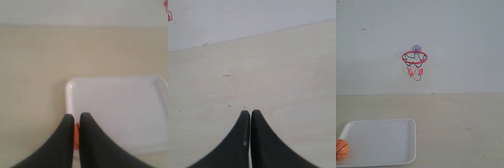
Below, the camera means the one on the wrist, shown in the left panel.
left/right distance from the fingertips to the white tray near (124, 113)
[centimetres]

Right 11.4 cm.

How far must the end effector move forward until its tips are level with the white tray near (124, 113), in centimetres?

31.3 cm.

